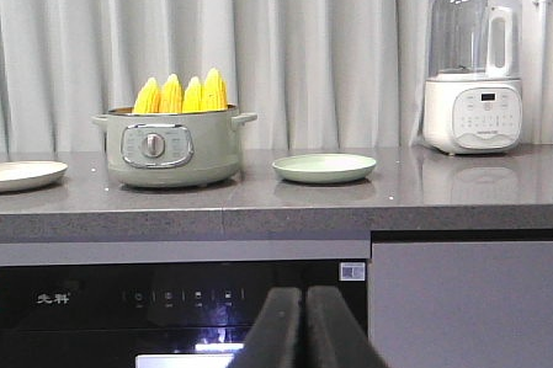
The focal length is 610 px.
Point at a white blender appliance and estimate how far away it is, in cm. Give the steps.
Pixel: (473, 75)
Edges: (426, 70), (520, 70)
Size in the image = 520 - 426 = 94 px
Actual size ≈ 21.5 cm
Depth = focal length × actual size / size in the image = 610 × 21.5 / 94 = 139.5 cm
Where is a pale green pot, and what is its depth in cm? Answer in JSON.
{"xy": [170, 147], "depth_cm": 100.8}
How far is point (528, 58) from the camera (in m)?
1.477
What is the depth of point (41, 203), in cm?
99.0
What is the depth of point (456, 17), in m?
1.374
